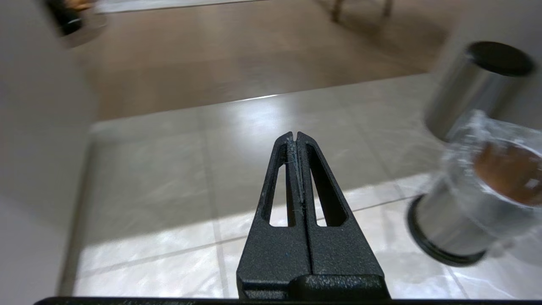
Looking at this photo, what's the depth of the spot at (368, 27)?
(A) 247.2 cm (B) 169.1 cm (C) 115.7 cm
B

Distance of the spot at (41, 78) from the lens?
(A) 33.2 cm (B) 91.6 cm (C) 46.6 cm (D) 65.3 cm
D

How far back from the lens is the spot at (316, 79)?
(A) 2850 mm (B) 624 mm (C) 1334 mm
C

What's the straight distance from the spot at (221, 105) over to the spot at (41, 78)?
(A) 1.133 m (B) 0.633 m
B

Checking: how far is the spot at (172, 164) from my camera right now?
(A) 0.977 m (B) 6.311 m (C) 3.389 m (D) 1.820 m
A

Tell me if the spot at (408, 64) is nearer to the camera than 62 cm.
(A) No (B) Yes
A

